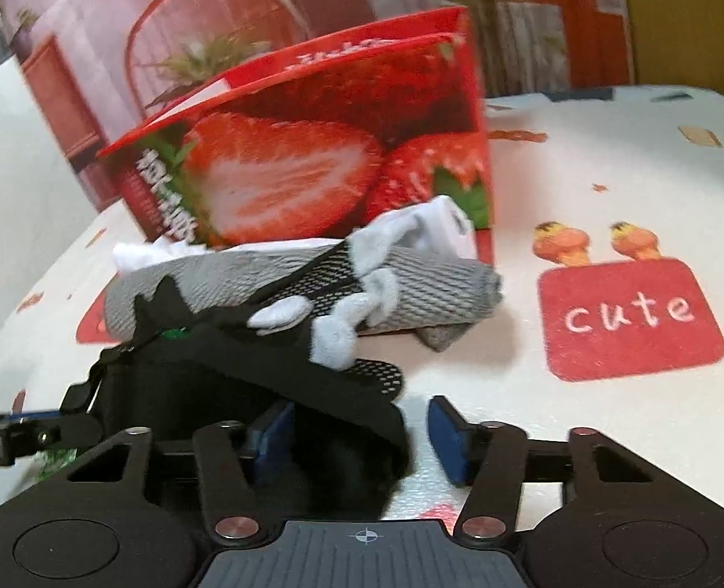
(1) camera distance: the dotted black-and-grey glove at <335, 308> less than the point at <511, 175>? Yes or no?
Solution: yes
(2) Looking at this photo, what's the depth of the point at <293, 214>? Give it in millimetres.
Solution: 295 millimetres
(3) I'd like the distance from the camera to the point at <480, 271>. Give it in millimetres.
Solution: 183 millimetres
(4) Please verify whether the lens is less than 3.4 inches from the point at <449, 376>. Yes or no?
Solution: no
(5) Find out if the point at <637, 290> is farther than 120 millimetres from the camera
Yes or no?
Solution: yes
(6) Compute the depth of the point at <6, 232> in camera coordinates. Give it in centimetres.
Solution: 90 centimetres
